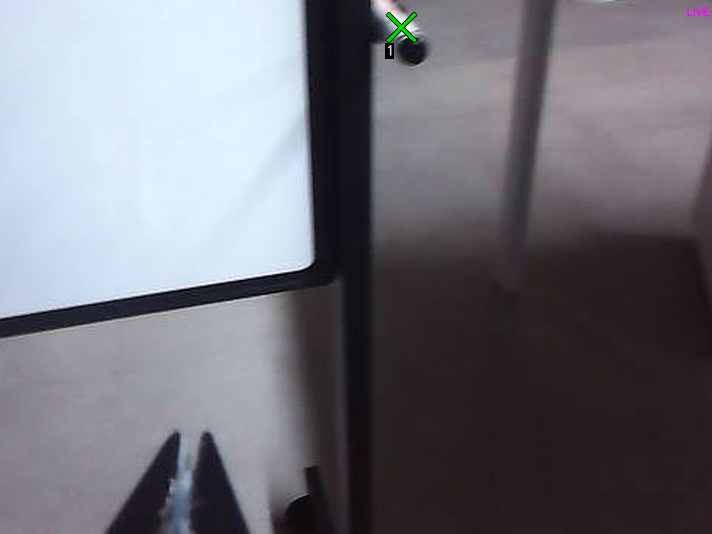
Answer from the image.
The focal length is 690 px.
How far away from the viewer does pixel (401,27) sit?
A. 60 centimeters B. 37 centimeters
B. 37 centimeters
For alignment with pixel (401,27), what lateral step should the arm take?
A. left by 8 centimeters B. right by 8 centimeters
B. right by 8 centimeters
